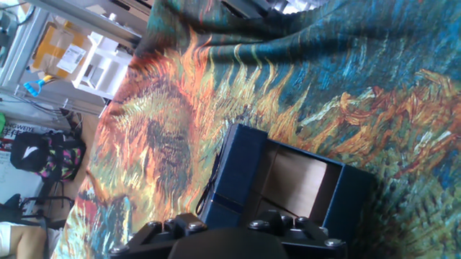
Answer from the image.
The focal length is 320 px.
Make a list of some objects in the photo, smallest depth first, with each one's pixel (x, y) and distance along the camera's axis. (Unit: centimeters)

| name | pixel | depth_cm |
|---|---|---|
| dark blue box | [254, 173] | 31.2 |
| cardboard box | [61, 53] | 149.0 |
| white plastic box | [104, 67] | 161.2 |
| colorful backpack | [55, 157] | 260.2 |

